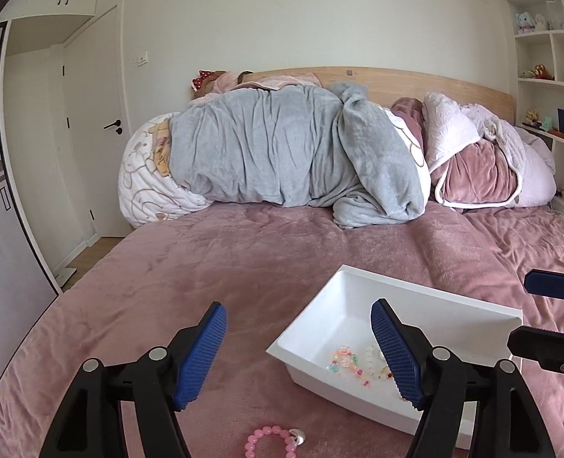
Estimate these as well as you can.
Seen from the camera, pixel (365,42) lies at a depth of ninety-nine centimetres.
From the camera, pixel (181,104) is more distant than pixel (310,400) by one hundred six centimetres.
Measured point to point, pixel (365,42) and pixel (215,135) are ninety-six centimetres apart.
